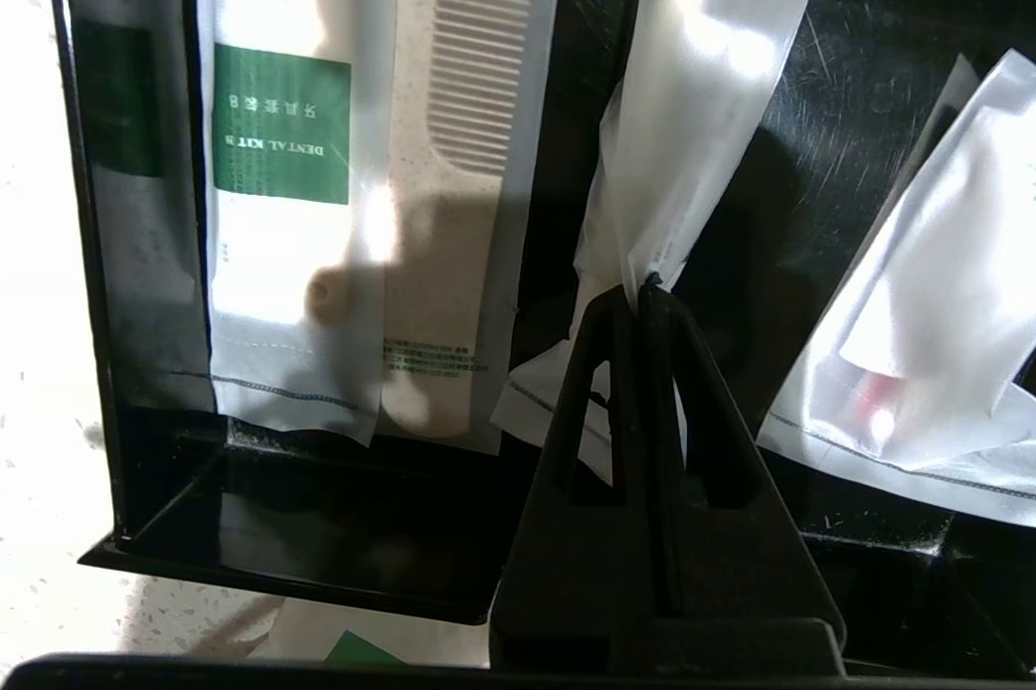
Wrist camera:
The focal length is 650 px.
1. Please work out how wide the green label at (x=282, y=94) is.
Something like 0.026m.
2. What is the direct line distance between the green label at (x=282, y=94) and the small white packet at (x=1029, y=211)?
Around 0.143m, point to point.
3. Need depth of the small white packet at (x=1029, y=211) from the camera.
Close to 0.119m.
